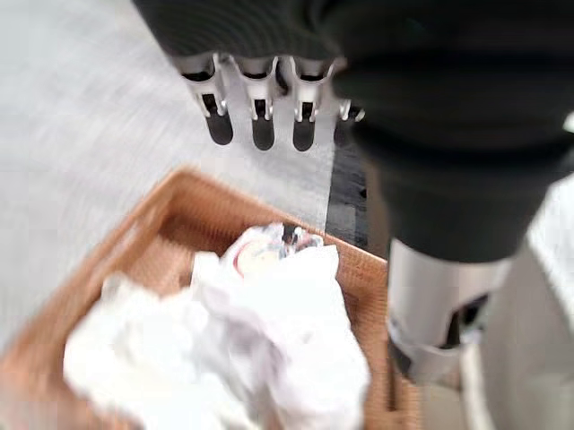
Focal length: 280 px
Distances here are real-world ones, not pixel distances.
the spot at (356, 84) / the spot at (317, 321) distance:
29.4 cm.
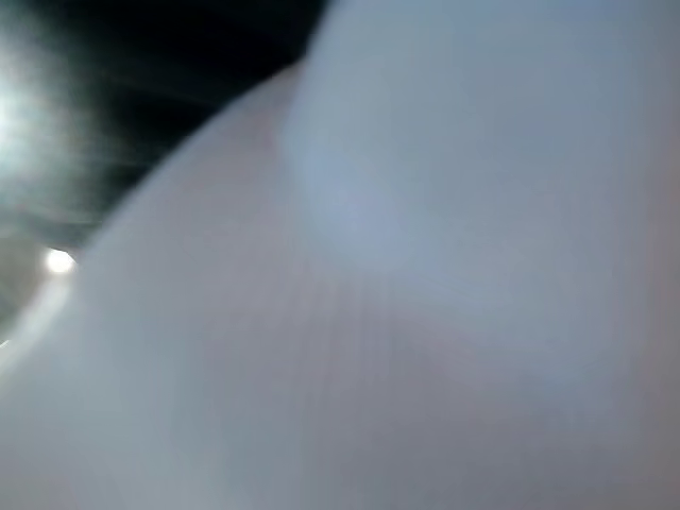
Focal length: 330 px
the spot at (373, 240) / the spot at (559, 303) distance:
4.0 cm.
